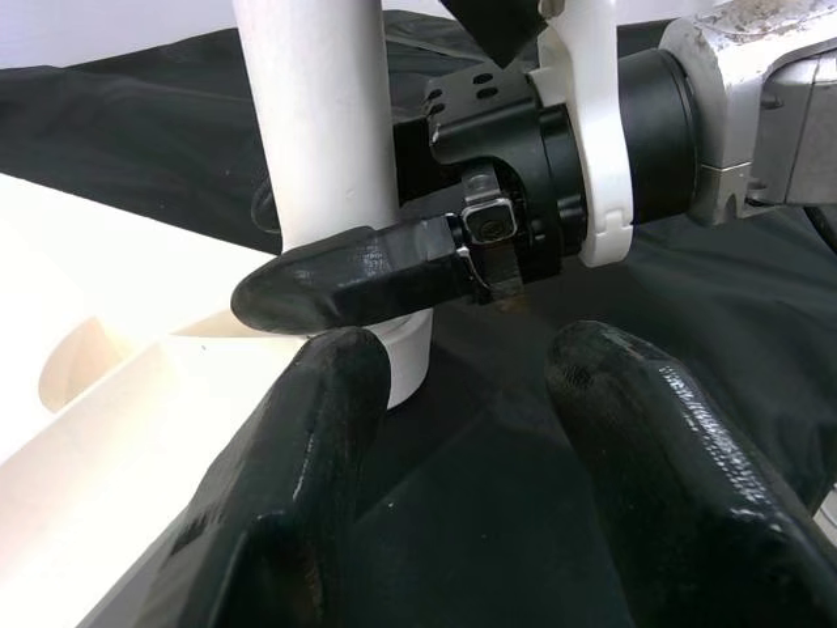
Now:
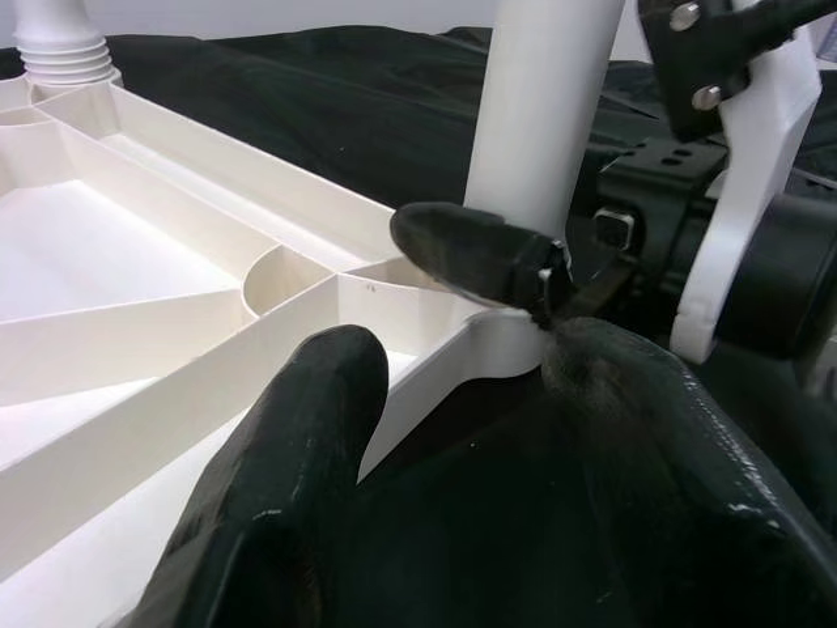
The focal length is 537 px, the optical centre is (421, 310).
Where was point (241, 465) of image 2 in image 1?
on the gripper
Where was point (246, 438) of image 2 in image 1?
on the gripper
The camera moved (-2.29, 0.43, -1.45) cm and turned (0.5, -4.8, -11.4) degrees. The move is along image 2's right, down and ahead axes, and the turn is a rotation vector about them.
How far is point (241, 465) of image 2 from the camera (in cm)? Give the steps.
Same point in image 1: it moves with the camera, so can't triangulate
Estimated depth ≈ 6.0 cm
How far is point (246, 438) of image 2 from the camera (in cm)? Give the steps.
Same point in image 1: it moves with the camera, so can't triangulate
Estimated depth ≈ 6.5 cm
